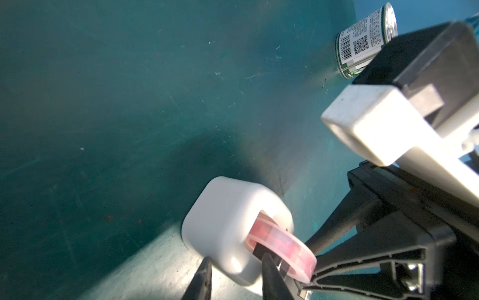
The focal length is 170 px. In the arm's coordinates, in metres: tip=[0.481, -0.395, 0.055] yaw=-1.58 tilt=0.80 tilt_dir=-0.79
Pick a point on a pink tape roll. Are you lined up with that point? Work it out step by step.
Pink tape roll: at (282, 247)
Going straight down, the gripper lands at: (238, 248)
Offset right in the picture: about 0.019 m
Offset up in the picture: about 0.002 m
Picture right, in the arm's axes = (cos(yaw), sin(yaw)) = (cos(-1.58), sin(-1.58)) = (-0.009, -1.000)
Picture up, in the arm's axes = (-sin(yaw), cos(yaw)) = (1.000, -0.009)
Move = offset right * picture right + offset up * picture up = 0.019 * (-0.009, -1.000) + 0.002 * (1.000, -0.009) = (0.002, -0.019) m
New position = tip + move = (0.481, -0.395) + (0.002, -0.019) = (0.483, -0.414) m
Length of the move = sqrt(0.002^2 + (-0.019)^2) = 0.019 m
Lined up (within 0.02 m)? 0.019 < 0.02, so yes
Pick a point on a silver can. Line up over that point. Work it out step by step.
Silver can: at (365, 44)
Going straight down, the gripper lands at: (238, 248)
Offset right in the picture: about 0.218 m
Offset up in the picture: about 0.202 m
Picture right, in the arm's axes = (cos(yaw), sin(yaw)) = (cos(-1.58), sin(-1.58)) = (-0.009, -1.000)
Picture up, in the arm's axes = (-sin(yaw), cos(yaw)) = (1.000, -0.009)
Move = offset right * picture right + offset up * picture up = 0.218 * (-0.009, -1.000) + 0.202 * (1.000, -0.009) = (0.200, -0.220) m
New position = tip + move = (0.481, -0.395) + (0.200, -0.220) = (0.681, -0.615) m
Length of the move = sqrt(0.200^2 + (-0.220)^2) = 0.297 m
Lined up to begin with (within 0.02 m)? 0.297 >= 0.02, so no
